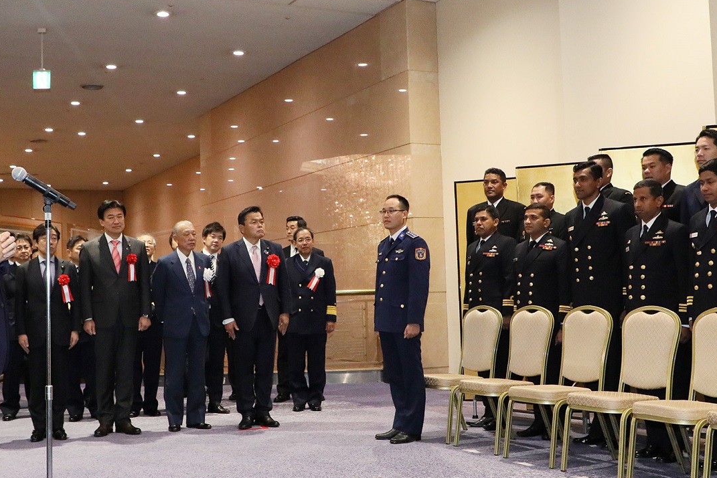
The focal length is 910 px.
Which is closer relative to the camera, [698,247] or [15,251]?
[15,251]

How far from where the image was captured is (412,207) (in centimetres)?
1065

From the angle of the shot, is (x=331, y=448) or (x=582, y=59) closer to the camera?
(x=331, y=448)

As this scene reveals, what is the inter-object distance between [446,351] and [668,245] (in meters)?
5.36

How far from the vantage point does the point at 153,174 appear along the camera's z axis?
22.8 m

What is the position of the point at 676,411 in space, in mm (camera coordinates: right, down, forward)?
(1482, 805, 4255)

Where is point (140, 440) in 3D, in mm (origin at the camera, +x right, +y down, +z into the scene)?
(-1578, 1454, 6527)

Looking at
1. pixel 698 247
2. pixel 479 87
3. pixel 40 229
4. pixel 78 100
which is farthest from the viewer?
pixel 78 100

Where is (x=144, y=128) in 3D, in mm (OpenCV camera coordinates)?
(-4110, -2121, 17419)

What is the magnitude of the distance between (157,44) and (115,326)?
6441 millimetres

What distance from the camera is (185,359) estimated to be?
719 centimetres

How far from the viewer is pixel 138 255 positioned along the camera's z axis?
6.79 m

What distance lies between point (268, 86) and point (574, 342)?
377 inches

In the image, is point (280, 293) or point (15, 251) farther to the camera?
point (280, 293)

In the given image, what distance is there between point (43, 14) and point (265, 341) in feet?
18.4

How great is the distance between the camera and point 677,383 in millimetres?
5326

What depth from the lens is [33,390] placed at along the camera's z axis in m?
6.64

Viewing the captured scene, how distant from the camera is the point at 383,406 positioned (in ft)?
27.4

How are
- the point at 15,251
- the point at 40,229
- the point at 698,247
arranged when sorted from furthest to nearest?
the point at 40,229 → the point at 698,247 → the point at 15,251

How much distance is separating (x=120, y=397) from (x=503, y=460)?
301 cm

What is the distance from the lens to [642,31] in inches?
300

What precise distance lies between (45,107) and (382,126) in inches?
277

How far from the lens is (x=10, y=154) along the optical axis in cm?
1930
